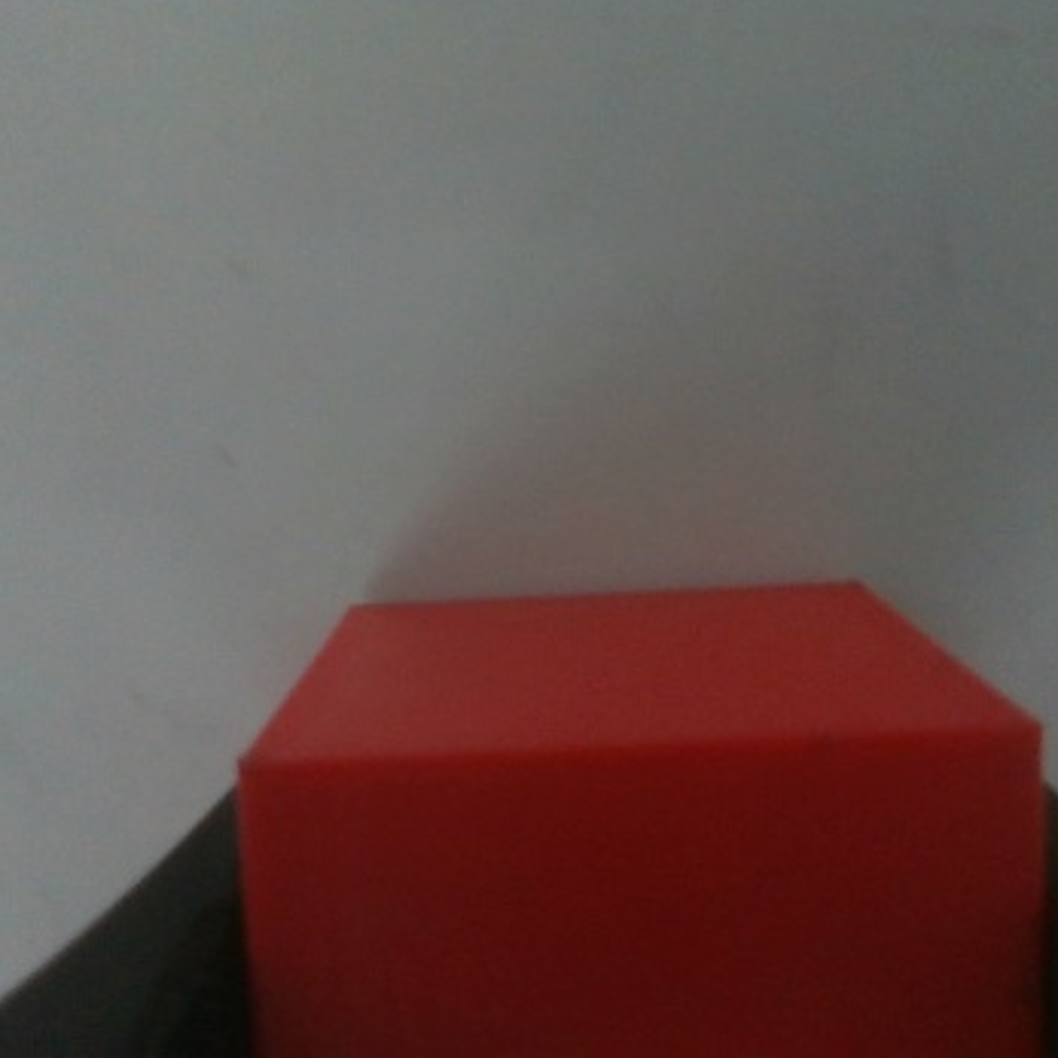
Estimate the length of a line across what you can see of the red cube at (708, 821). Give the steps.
Real size ~ 5.3 cm
Edge pixels: (242, 821), (1041, 821)
Size in pixels = 1041 - 242 = 799 px
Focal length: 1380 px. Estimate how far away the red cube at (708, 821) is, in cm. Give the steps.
Distance = focal length * real size / size in pixels = 1380 * 5.3 / 799 = 9.2 cm
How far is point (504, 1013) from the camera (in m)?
0.091
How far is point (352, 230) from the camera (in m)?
0.132
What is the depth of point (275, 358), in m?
0.134
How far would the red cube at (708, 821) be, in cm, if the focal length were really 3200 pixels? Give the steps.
Distance = focal length * real size / size in pixels = 3200 * 5.3 / 799 = 21.2 cm
